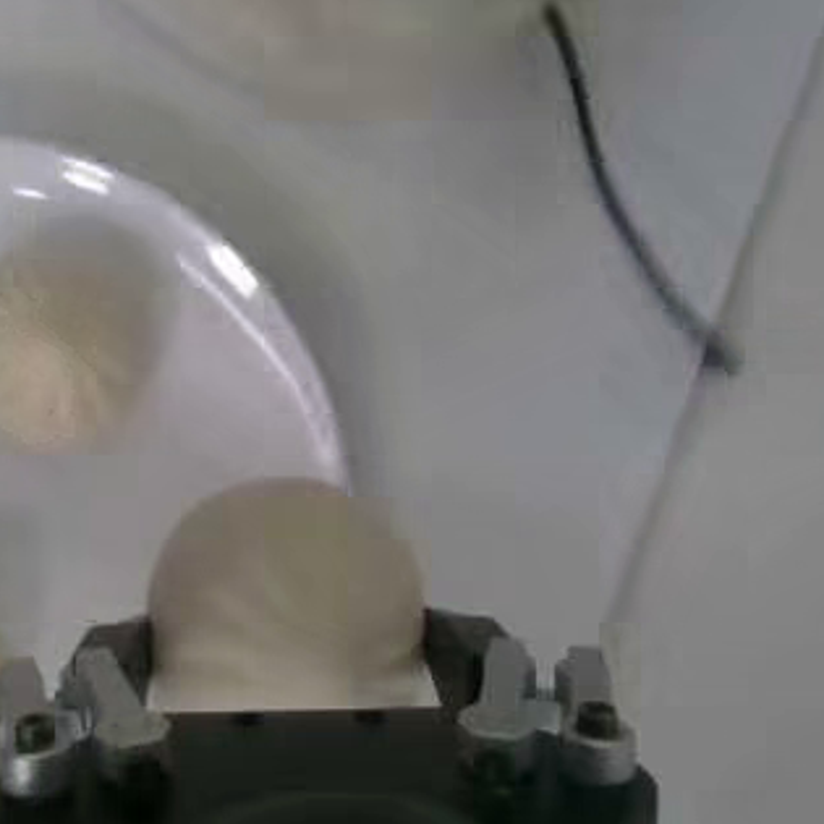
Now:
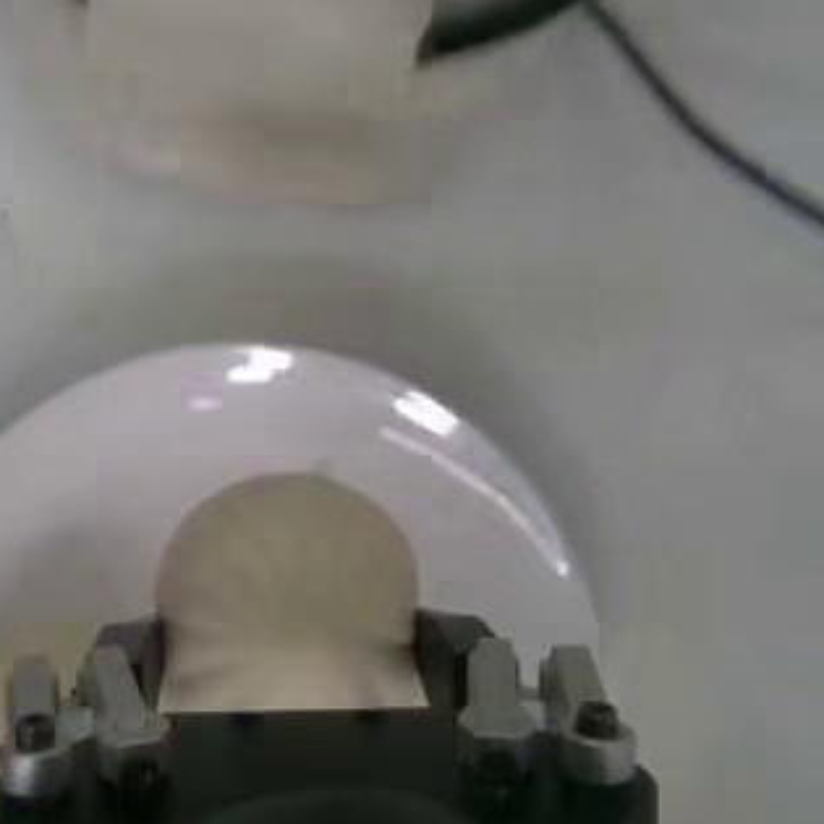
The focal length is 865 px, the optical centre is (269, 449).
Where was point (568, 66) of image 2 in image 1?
[524, 76]
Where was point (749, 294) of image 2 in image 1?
[588, 346]
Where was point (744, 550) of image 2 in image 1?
[491, 561]
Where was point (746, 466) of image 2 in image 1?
[523, 491]
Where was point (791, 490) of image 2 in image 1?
[551, 527]
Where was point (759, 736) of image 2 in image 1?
hidden
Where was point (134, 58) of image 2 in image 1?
out of view
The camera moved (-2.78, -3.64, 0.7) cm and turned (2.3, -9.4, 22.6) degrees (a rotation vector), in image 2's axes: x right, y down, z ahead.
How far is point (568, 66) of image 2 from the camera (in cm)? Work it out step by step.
In image 1: (524, 76)
Lens distortion: small
With the camera's turn undone = (524, 76) rotated by (-2.3, 9.4, -22.6) degrees = (511, 0)
Disparity in y = 0 - 66 = -66 px
Pixels from centre = 0 - 449 = -449 px
Depth = (focal length × move down - pixels from centre × move ahead) / disparity = (865 × (-3.64) - (-449) × 0.7) / (-66) = (-3148.6 - (-314.3)) / (-66) = -2834.3 / (-66) = 42.9 cm
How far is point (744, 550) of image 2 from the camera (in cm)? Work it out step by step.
In image 1: (491, 561)
Lens distortion: small
With the camera's turn undone = (491, 561) rotated by (-2.3, 9.4, -22.6) degrees = (684, 474)
Disparity in y = 474 - 550 = -76 px
Pixels from centre = 474 - 449 = 25 px
Depth = (focal length × move down - pixels from centre × move ahead) / disparity = (865 × (-3.64) - 25 × 0.7) / (-76) = (-3148.6 - 17.5) / (-76) = -3166.1 / (-76) = 41.7 cm
